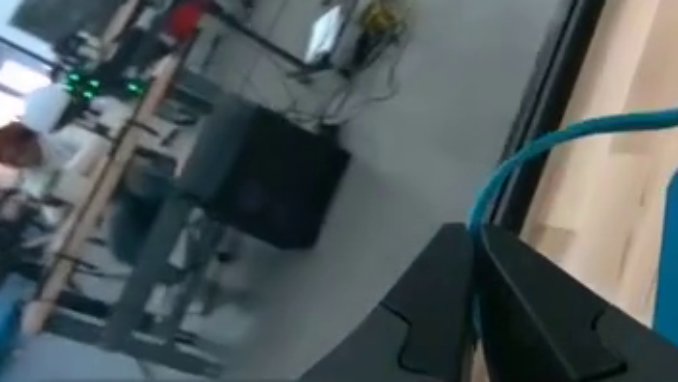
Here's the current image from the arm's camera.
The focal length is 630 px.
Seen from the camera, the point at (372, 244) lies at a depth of 2.37m.
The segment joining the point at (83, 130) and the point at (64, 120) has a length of 0.09m.
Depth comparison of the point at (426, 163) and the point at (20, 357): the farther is the point at (20, 357).
